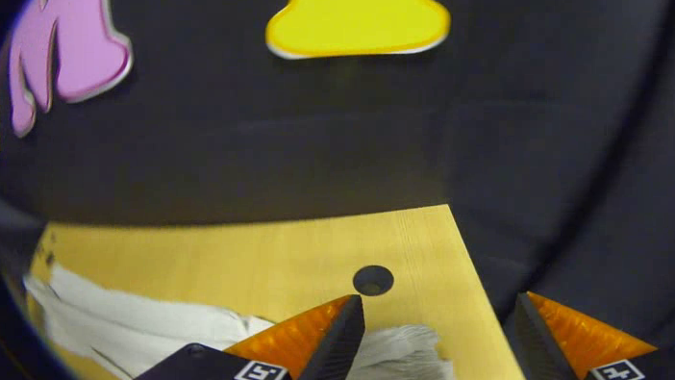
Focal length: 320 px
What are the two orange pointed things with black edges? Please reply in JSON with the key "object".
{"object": "gripper fingers"}

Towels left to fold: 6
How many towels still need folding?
There are 6 towels left to fold.

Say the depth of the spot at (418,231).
18.2 inches

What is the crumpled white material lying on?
a light wooden surface

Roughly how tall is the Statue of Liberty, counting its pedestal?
about 93 metres

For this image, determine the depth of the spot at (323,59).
10.3 inches

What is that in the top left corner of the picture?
It's a purple shape with a pale edge, set against a dark surface.

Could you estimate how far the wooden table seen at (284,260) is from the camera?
18.2 inches

